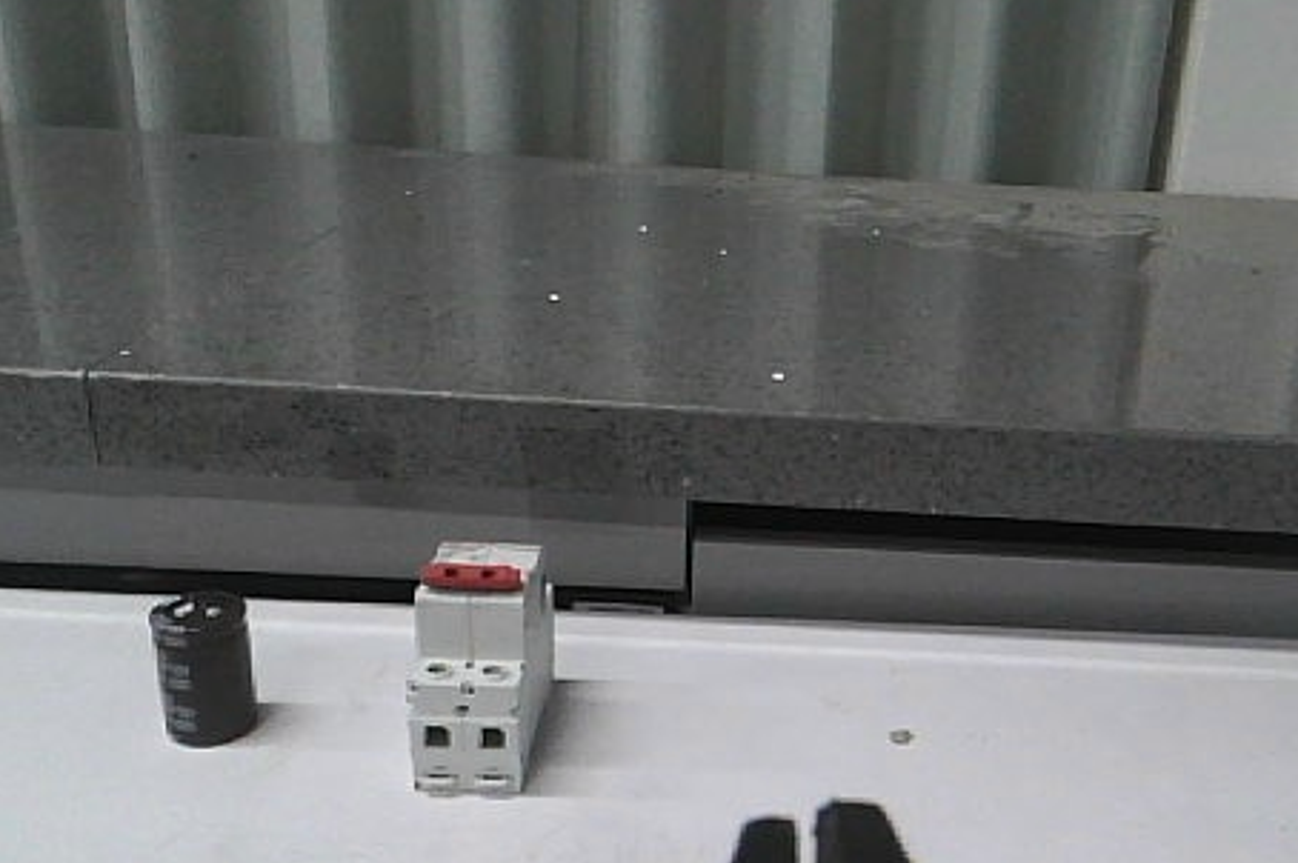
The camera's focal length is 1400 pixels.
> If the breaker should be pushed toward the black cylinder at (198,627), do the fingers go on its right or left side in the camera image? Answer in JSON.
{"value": "right"}
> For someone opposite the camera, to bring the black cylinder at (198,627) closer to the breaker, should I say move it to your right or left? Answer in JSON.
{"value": "left"}
